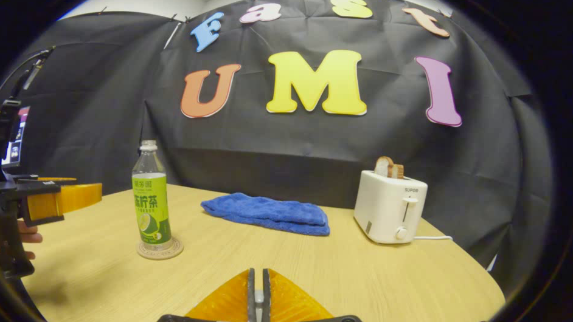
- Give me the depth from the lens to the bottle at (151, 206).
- 25 cm
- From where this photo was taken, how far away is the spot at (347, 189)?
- 61 cm
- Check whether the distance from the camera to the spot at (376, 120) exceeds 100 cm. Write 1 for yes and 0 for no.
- 0
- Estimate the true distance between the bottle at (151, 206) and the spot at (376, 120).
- 65 cm
